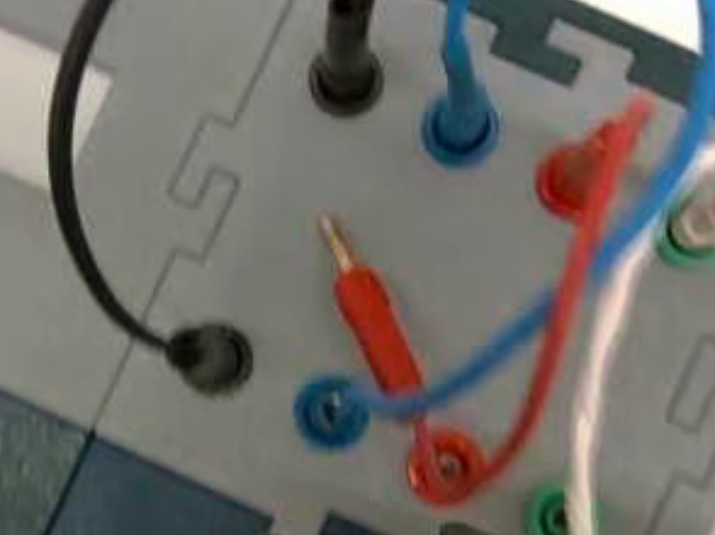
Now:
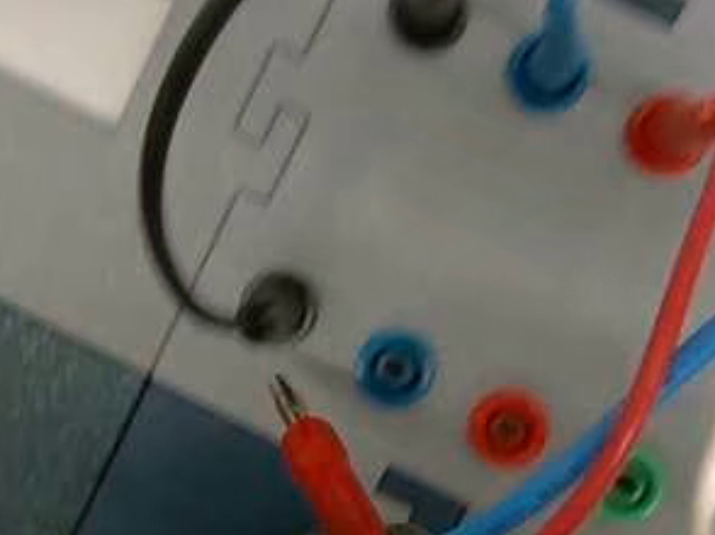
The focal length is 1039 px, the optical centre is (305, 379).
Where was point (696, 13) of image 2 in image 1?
[590, 77]
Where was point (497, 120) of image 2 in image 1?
[417, 175]
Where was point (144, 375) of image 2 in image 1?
[87, 433]
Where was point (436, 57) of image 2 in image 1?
[357, 119]
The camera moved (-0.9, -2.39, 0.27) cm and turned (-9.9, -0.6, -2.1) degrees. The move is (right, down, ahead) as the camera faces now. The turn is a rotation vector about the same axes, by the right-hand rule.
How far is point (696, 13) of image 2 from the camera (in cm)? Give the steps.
In image 1: (590, 77)
Lens distortion: small
With the camera's turn undone = (590, 77) rotated by (9.9, 0.6, 2.1) degrees = (637, -119)
Parallax in y = -119 − 13 = -132 px
Pixels from centre = -119 − 379 = -498 px
Depth = (focal length × move down − pixels from centre × move ahead) ÷ parallax = (1039 × (-2.39) − (-498) × 0.27) ÷ (-132) = (-2483.21 − (-134.46)) ÷ (-132) = -2348.75 ÷ (-132) = 17.8 cm
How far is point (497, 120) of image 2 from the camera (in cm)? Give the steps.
In image 1: (417, 175)
Lens distortion: small
With the camera's turn undone = (417, 175) rotated by (9.9, 0.6, 2.1) degrees = (445, -16)
Parallax in y = -16 − 120 = -136 px
Pixels from centre = -16 − 379 = -395 px
Depth = (focal length × move down − pixels from centre × move ahead) ÷ parallax = (1039 × (-2.39) − (-395) × 0.27) ÷ (-136) = (-2483.21 − (-106.65)) ÷ (-136) = -2376.56 ÷ (-136) = 17.5 cm
